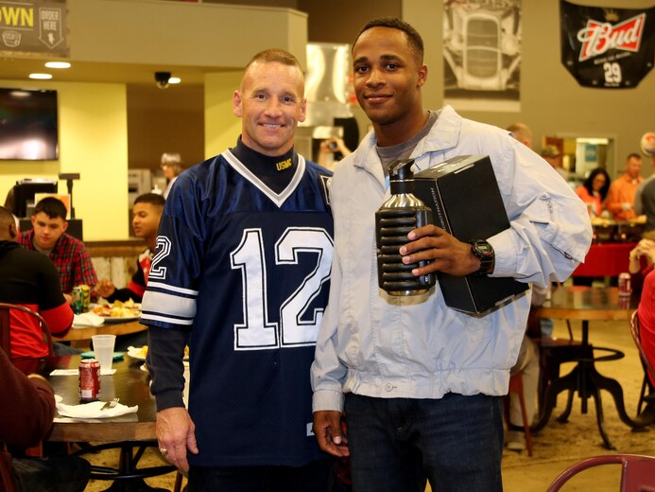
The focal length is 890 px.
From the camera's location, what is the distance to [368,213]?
7.06 feet

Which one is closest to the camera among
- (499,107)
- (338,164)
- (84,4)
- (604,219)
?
(338,164)

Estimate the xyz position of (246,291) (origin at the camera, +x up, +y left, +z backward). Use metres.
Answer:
(-0.12, 0.20, -2.23)

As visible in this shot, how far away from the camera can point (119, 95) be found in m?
11.3

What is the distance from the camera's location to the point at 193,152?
17809 mm

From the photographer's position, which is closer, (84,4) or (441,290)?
(441,290)

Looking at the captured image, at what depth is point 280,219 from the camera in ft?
7.53

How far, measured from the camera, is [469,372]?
2.00m

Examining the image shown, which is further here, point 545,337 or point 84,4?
point 84,4

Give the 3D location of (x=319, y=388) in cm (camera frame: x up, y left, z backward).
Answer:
(-35, 2, -218)

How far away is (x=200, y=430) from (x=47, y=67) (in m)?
8.58

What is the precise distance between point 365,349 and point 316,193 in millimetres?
514

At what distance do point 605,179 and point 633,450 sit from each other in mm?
8709

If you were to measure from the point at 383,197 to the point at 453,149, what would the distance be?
0.20 metres

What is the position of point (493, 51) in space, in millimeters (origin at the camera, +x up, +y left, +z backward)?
(3058, -2619, -13989)

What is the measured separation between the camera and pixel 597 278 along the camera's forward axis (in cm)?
1212

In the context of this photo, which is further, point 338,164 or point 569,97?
point 569,97

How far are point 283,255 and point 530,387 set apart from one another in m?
3.51

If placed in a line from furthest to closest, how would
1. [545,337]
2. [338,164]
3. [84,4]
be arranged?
[84,4] → [545,337] → [338,164]

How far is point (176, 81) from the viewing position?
1140cm

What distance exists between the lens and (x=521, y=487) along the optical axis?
15.3 ft

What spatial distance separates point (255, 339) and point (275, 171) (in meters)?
0.46

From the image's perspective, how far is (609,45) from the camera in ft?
48.9
